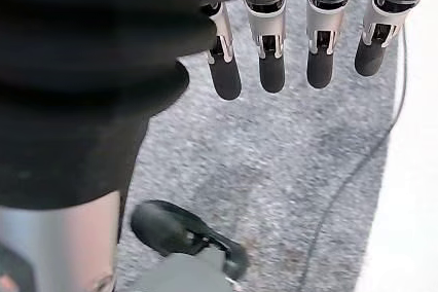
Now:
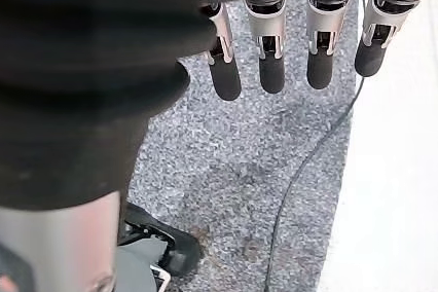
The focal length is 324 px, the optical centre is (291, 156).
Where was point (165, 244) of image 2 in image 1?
[222, 253]
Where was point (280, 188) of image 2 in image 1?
[320, 206]
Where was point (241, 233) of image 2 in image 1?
[284, 246]
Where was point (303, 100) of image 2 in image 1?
[345, 124]
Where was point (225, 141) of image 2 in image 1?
[273, 160]
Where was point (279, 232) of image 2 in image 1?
[318, 247]
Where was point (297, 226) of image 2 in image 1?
[335, 242]
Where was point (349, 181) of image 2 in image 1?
[384, 201]
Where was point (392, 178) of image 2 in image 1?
[425, 201]
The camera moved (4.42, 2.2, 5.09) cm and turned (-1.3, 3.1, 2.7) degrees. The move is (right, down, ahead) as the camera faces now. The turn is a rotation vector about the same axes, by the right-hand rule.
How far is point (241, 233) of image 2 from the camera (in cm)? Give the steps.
Same point in image 1: (284, 246)
Lens distortion: small
With the camera's turn undone = (284, 246) rotated by (1.3, -3.1, -2.7) degrees = (271, 239)
Shift in x = 271 - 241 = 30 px
Pixels from centre = 271 - 291 = -20 px
Depth = (focal length * move right - pixels from centre * move ahead) / shift = (324 * 4.42 - (-20) * 5.09) / 30 = (1432.08 - (-101.8)) / 30 = 1533.88 / 30 = 51.1 cm
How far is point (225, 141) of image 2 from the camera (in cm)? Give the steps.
Same point in image 1: (273, 160)
Lens distortion: small
With the camera's turn undone = (273, 160) rotated by (1.3, -3.1, -2.7) degrees = (255, 154)
Shift in x = 255 - 225 = 30 px
Pixels from centre = 255 - 291 = -36 px
Depth = (focal length * move right - pixels from centre * move ahead) / shift = (324 * 4.42 - (-36) * 5.09) / 30 = (1432.08 - (-183.24)) / 30 = 1615.32 / 30 = 53.8 cm
